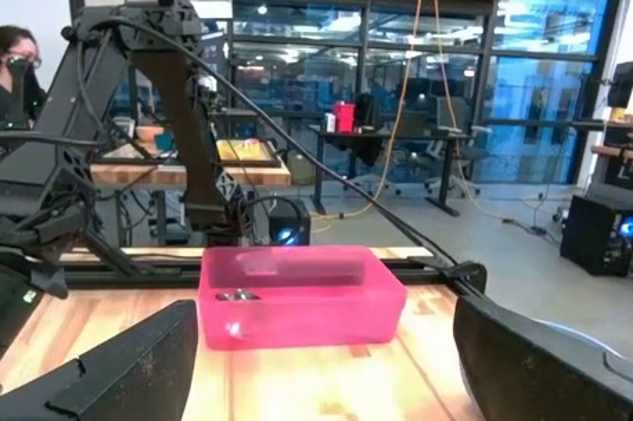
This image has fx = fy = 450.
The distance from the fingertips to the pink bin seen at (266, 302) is 41.3 cm.
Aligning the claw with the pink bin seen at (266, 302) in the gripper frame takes 4.4 cm left and 18.8 cm down.
